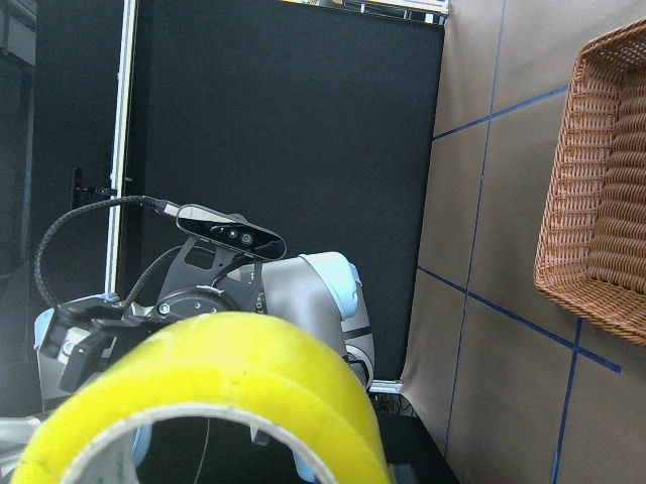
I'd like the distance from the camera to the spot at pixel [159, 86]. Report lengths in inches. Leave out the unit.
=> 53.8
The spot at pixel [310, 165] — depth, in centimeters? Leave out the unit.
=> 143.6
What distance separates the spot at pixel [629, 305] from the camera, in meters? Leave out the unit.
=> 0.542
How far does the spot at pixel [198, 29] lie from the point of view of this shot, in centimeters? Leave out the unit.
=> 135.7
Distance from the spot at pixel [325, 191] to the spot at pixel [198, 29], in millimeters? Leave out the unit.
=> 598
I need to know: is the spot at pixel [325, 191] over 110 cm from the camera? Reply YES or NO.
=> YES
